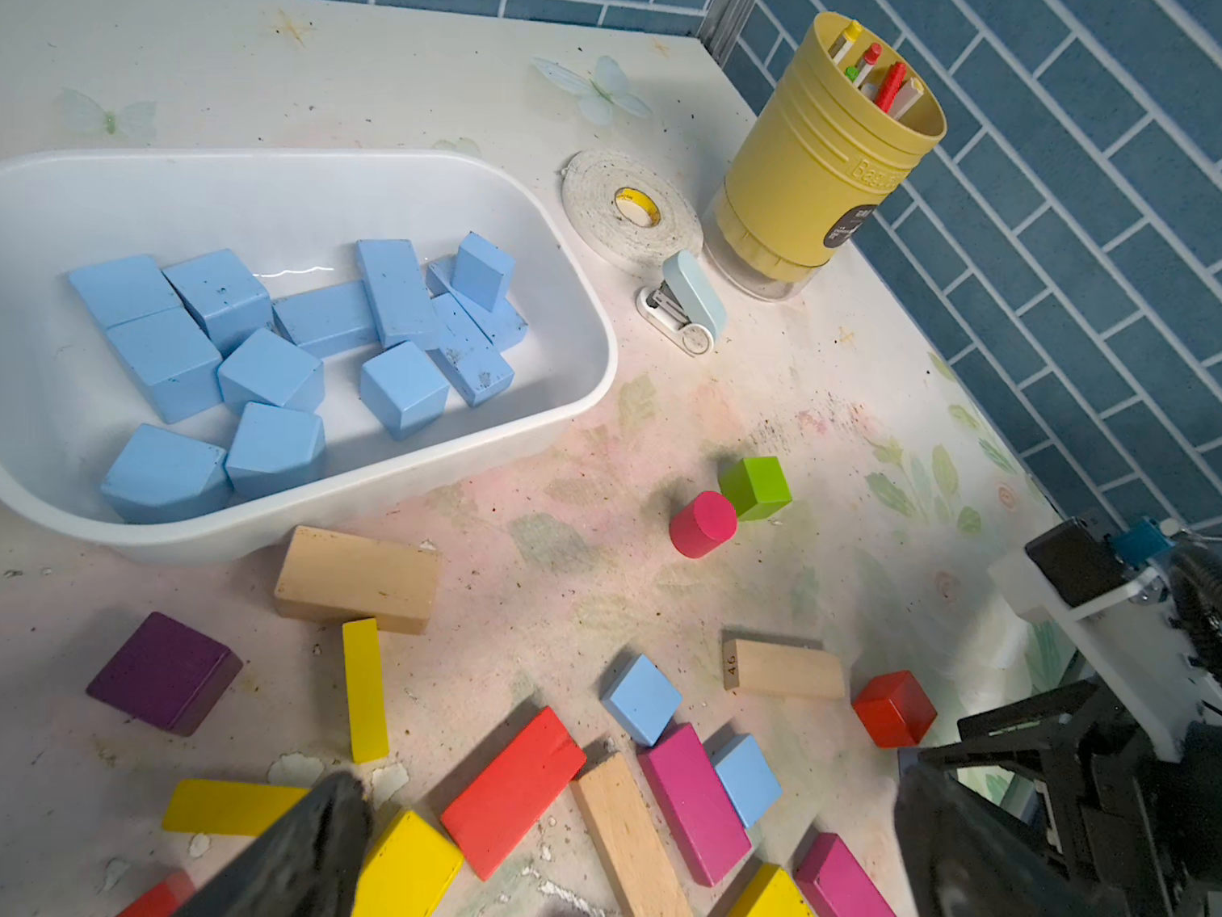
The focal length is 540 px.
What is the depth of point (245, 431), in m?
0.229
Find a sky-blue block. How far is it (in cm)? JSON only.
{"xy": [642, 700], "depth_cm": 26.9}
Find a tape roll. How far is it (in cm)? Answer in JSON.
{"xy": [631, 215], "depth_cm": 44.6}
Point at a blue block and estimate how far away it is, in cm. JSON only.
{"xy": [169, 356], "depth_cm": 22.8}
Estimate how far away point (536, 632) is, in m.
0.274
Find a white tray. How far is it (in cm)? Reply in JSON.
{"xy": [39, 215], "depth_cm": 21.2}
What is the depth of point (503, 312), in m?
0.329
